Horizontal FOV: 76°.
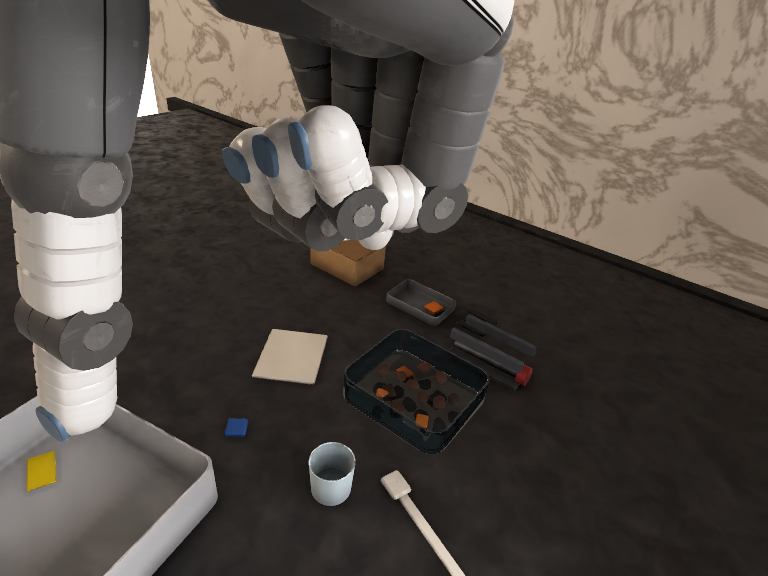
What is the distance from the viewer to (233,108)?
2.084 meters

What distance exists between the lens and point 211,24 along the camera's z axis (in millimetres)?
1960

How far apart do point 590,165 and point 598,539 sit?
3.210 ft

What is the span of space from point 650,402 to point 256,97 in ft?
5.833

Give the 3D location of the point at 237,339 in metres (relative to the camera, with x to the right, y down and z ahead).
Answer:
(-0.252, 0.089, 0.846)

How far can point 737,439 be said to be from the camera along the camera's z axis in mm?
751

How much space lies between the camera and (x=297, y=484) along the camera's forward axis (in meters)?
0.626

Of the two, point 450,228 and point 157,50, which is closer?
point 450,228

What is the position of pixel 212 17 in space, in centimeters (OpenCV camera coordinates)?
(-67.7, -106.8, 194.0)

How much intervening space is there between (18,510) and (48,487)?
3.5 centimetres

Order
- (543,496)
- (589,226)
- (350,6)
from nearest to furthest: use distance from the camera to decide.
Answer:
(350,6)
(543,496)
(589,226)

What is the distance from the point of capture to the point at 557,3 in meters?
1.190

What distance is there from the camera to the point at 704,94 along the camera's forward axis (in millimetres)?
1086

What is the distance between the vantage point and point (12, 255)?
3.284 feet

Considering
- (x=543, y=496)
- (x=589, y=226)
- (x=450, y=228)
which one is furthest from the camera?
(x=589, y=226)

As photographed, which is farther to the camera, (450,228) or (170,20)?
(170,20)

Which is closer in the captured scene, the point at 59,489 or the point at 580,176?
the point at 59,489

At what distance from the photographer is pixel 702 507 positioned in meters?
0.647

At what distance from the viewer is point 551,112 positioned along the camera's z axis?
1.300 meters

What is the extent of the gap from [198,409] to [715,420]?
0.799 metres

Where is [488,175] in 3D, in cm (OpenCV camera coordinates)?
(31.5, -34.0, 148.4)

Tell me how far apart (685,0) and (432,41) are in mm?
1245

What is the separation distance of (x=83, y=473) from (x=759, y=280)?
1400 millimetres
